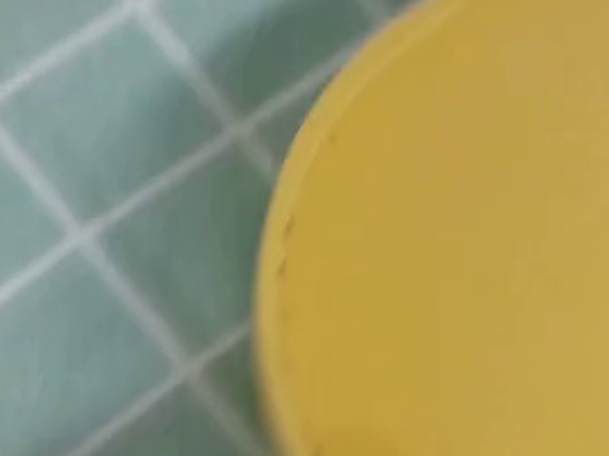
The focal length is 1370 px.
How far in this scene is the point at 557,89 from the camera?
351mm

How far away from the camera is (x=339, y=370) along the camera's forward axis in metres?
0.32

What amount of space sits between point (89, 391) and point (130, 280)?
28 millimetres

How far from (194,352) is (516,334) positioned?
0.259 feet

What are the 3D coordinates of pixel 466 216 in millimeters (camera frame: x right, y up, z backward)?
(40, 3, -338)

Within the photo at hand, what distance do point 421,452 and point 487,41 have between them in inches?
4.17

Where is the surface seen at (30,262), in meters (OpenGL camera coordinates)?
(-0.063, -0.008, -0.317)

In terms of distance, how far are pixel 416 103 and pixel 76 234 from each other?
9.0cm

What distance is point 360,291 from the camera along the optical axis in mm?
328

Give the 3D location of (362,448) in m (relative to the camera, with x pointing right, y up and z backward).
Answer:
(0.014, -0.051, -0.317)

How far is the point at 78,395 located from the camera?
310mm

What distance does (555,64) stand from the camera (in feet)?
1.16

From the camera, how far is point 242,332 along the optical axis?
0.32 meters

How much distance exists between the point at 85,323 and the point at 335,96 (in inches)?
3.23

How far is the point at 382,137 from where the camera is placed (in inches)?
13.33

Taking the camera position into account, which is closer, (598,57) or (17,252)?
(17,252)

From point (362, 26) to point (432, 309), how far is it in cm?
7.4

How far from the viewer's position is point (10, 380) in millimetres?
309

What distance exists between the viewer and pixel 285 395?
1.031ft
